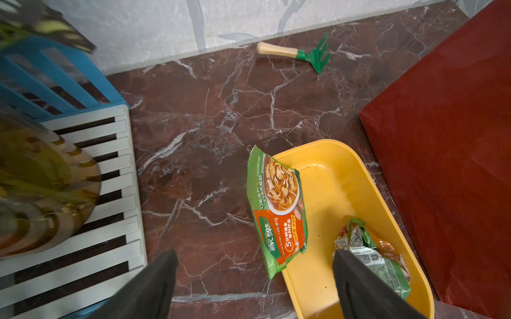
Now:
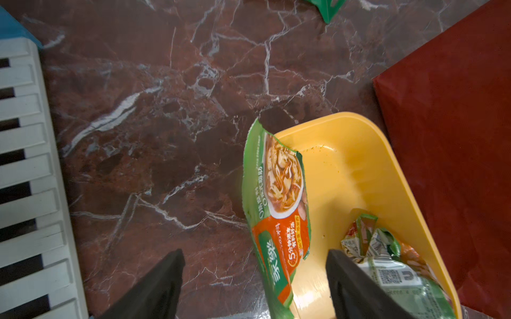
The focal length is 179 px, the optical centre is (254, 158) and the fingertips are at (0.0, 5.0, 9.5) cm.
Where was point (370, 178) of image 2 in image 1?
[354, 189]
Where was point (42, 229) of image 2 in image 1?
[127, 219]
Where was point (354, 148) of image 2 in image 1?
[340, 166]
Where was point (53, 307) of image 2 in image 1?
[130, 269]
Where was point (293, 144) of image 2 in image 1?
[292, 164]
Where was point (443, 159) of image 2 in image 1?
[413, 172]
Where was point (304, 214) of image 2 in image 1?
[300, 215]
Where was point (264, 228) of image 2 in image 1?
[263, 215]
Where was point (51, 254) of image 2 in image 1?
[131, 235]
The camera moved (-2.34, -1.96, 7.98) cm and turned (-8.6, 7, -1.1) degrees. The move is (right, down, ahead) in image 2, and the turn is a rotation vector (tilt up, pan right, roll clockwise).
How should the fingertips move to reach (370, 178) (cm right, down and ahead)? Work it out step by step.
Same point in image 1: (354, 189)
Lens distortion: small
Without the rotation = (354, 189) rotated by (8.6, -7, 1.1) degrees = (325, 162)
Disparity in x = 325 - 370 = -45 px
Pixels from centre = 325 - 254 = 71 px
Depth = (focal length * move right - pixels from centre * move ahead) / disparity = (179 * (-2.34) - 71 * 7.98) / (-45) = (-418.86 - 566.58) / (-45) = -985.44 / (-45) = 21.9 cm
Right of the camera ~ 14.1 cm
Down from the camera ~ 2.3 cm
From the fingertips = (right, down, depth) - fingertips = (14.1, 2.3, 21.9) - (0.0, 5.0, 9.5) = (14.1, -2.7, 12.4) cm
Is that point where the fingertips would close? no
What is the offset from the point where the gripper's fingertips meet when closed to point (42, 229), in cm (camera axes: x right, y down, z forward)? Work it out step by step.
Same point in image 1: (127, 219)
Lens distortion: small
Without the rotation = (127, 219) rotated by (8.6, -7, 1.1) degrees = (96, 192)
Disparity in x = 96 - 42 = 54 px
Pixels from centre = 96 - 254 = -158 px
Depth = (focal length * move right - pixels from centre * move ahead) / disparity = (179 * (-2.34) - (-158) * 7.98) / 54 = (-418.86 - (-1260.84)) / 54 = 841.98 / 54 = 15.6 cm
Right of the camera ~ -18.5 cm
Down from the camera ~ 5.8 cm
From the fingertips = (right, down, depth) - fingertips = (-18.5, 5.8, 15.6) - (0.0, 5.0, 9.5) = (-18.5, 0.8, 6.1) cm
Is that point where the fingertips would close? no
